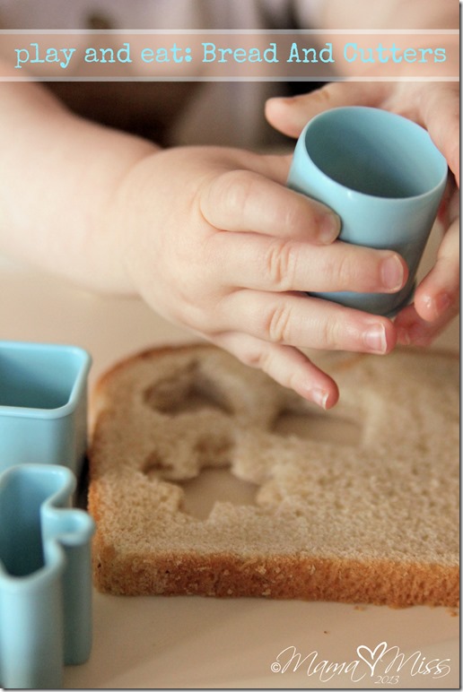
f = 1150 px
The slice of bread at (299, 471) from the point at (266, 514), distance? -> 1.8 cm.
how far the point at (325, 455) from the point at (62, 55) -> 13.3 cm.
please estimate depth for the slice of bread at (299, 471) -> 31.4 cm.
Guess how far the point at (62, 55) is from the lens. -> 31.5 cm.
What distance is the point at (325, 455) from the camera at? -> 32.2 cm.
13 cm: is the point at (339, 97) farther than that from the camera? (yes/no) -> Yes.
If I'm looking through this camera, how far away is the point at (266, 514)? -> 30.3 cm.
